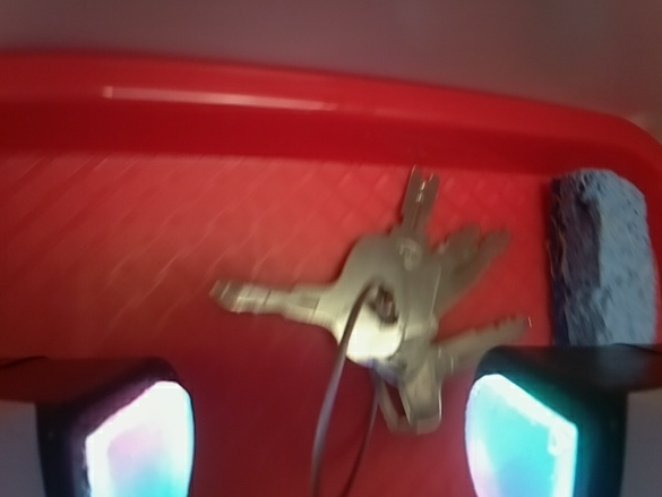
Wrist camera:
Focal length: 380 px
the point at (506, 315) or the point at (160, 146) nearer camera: the point at (160, 146)
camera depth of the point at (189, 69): 9.4 centimetres
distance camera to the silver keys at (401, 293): 11.4 centimetres
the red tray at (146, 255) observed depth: 9.9 centimetres
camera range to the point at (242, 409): 10.1 centimetres
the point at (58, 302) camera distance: 9.0 centimetres
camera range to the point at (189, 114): 9.6 centimetres
